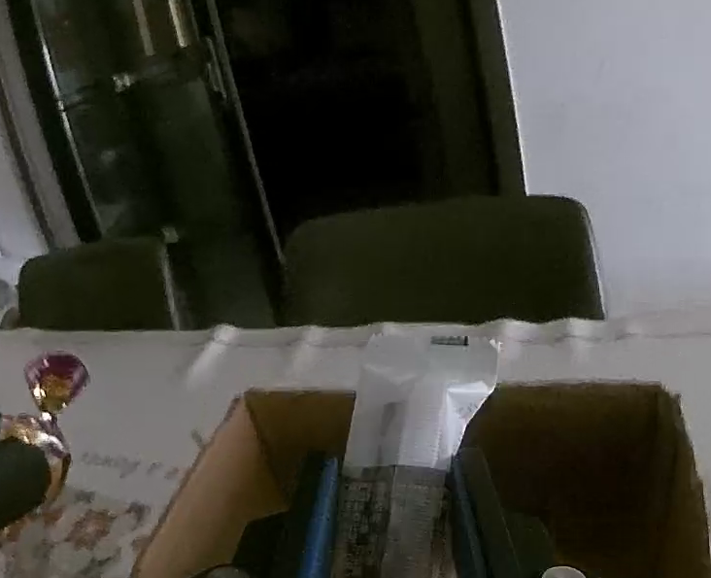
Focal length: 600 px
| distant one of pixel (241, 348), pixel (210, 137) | Pixel (210, 137). |
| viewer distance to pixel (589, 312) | 0.611 meters. |
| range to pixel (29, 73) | 1.687 meters. |
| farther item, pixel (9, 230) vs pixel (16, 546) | Pixel (9, 230). |
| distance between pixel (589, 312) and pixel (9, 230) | 2.025 meters. |
